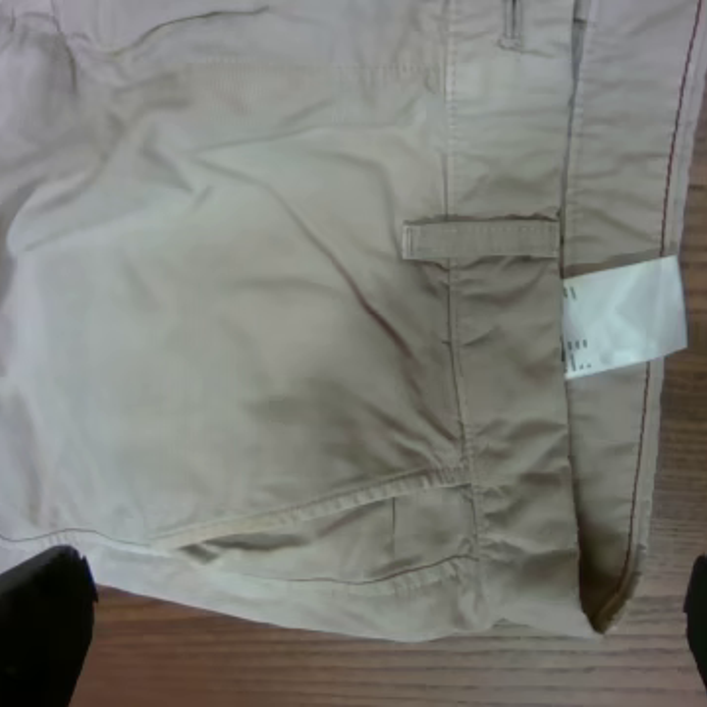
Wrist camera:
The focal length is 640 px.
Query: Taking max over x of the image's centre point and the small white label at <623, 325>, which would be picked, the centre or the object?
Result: the object
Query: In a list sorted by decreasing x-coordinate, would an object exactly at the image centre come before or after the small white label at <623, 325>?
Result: after
